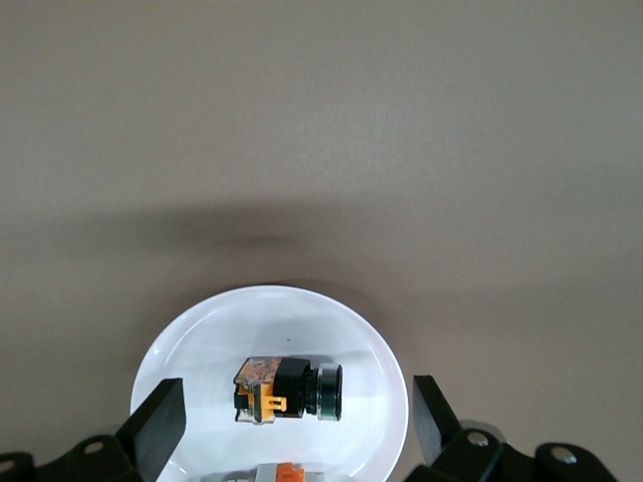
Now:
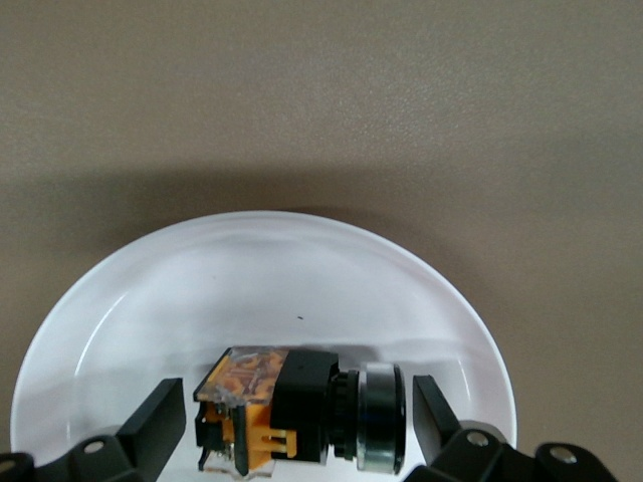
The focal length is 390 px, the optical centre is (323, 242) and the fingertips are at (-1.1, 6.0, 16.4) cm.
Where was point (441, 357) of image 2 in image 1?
[368, 360]
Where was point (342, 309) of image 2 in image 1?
[311, 335]
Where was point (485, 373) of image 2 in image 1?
[391, 368]
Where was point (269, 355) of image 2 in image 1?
[271, 361]
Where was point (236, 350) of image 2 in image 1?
[252, 359]
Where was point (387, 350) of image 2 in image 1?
[337, 357]
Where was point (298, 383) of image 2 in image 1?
[286, 374]
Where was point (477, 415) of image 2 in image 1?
[389, 392]
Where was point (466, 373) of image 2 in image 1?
[382, 369]
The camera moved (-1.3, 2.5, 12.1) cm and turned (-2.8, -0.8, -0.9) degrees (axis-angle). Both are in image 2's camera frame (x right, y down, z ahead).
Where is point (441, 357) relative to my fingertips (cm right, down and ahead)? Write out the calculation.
Match in image 1: (368, 360)
Lens distortion: small
Without the rotation = (368, 360) rotated by (2.8, 0.8, 0.9) degrees = (371, 340)
Parallax in x = 371 - 441 = -70 px
Pixels from centre = 371 - 323 = 48 px
Depth = (focal length × move right - pixels from centre × move ahead) / parallax = (390 × (-1.3) - 48 × 12.1) / (-70) = (-507 - 580.8) / (-70) = -1087.8 / (-70) = 15.5 cm
Right of the camera = (x - centre x) × depth / focal length = (441 - 323) × 15.5 / 390 = 4.7 cm
Down from the camera = (y - centre y) × depth / focal length = (357 - 242) × 15.5 / 390 = 4.6 cm
From the fingertips = (right, down, depth) - fingertips = (4.7, 4.6, 15.5) - (-1.1, 6.0, 16.4) = (5.8, -1.4, -0.9) cm
If I closed now, would that point be between the fingertips? no
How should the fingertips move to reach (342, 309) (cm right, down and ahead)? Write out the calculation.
Match in image 1: (311, 335)
Lens distortion: small
Without the rotation = (311, 335) rotated by (2.8, 0.8, 0.9) degrees = (315, 315)
Parallax in x = 315 - 342 = -27 px
Pixels from centre = 315 - 323 = -8 px
Depth = (focal length × move right - pixels from centre × move ahead) / parallax = (390 × (-1.3) - (-8) × 12.1) / (-27) = (-507 - (-96.8)) / (-27) = -410.2 / (-27) = 15.2 cm
Right of the camera = (x - centre x) × depth / focal length = (342 - 323) × 15.2 / 390 = 0.7 cm
Down from the camera = (y - centre y) × depth / focal length = (309 - 242) × 15.2 / 390 = 2.6 cm
From the fingertips = (right, down, depth) - fingertips = (0.7, 2.6, 15.2) - (-1.1, 6.0, 16.4) = (1.8, -3.4, -1.2) cm
If I closed now, would that point be between the fingertips? no
